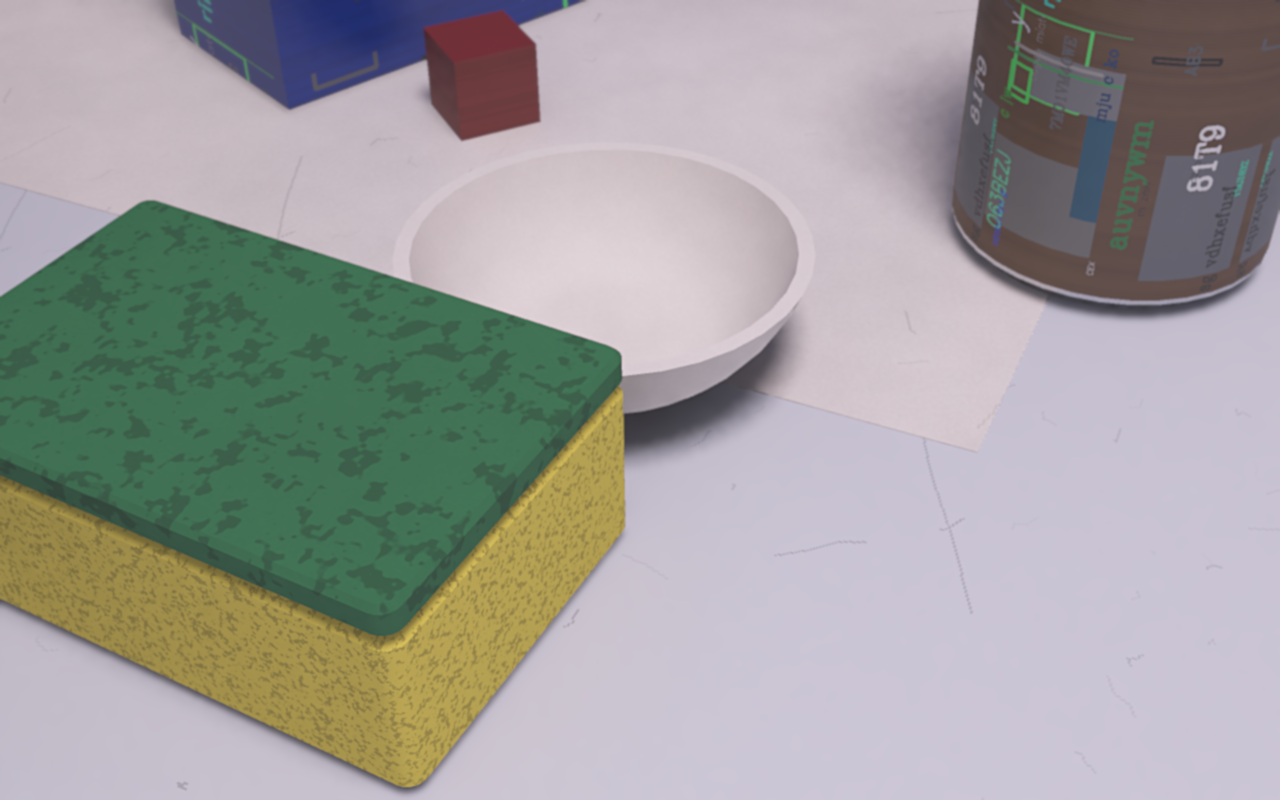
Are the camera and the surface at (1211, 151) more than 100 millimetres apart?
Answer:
yep
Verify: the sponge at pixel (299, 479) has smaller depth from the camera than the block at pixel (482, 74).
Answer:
yep
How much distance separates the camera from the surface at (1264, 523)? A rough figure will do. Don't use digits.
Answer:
two hundred sixty-seven millimetres
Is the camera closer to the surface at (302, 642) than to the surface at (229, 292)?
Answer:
yep
